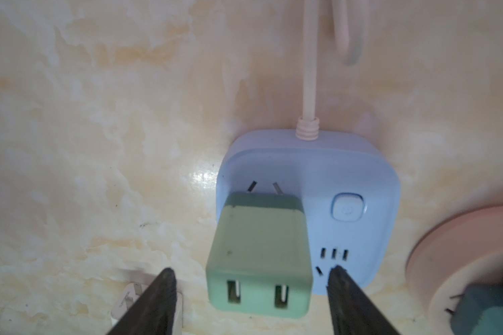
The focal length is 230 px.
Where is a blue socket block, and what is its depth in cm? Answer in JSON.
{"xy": [356, 173], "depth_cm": 11.1}
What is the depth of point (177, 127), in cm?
14.6
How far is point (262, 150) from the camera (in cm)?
11.2
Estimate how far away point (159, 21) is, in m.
0.122
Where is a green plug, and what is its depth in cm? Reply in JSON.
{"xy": [257, 256], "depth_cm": 8.6}
